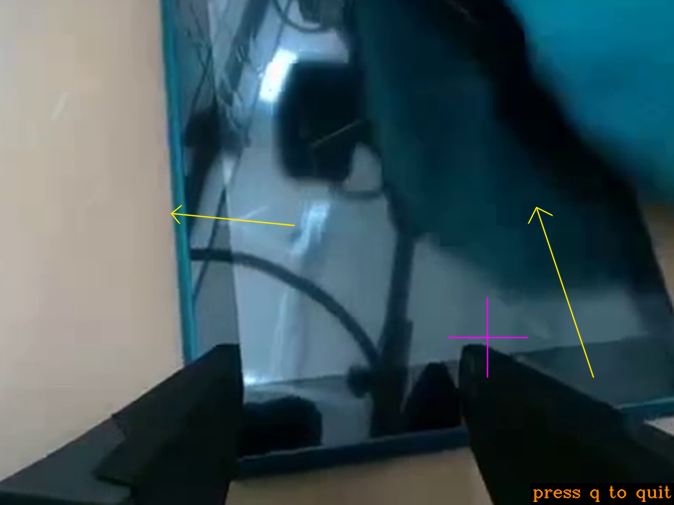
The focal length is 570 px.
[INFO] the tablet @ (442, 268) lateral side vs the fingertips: right
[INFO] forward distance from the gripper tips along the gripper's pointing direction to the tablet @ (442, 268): 3.6 cm
